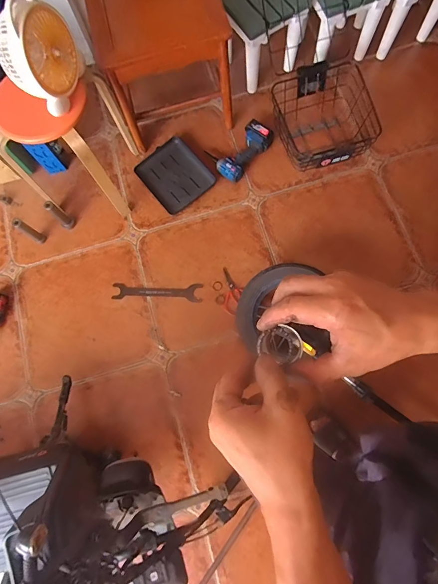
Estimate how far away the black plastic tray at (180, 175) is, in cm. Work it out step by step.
Endpoints: (155, 149), (197, 199)
Physical span ≈ 25.9 cm
Span in pixels = √((197 - 155)² + (199 - 149)²) = 65 px
Focal length ≈ 350 px
Depth = focal length × physical span / span in pixels = 350 × 25.9 / 65 = 139.5 cm
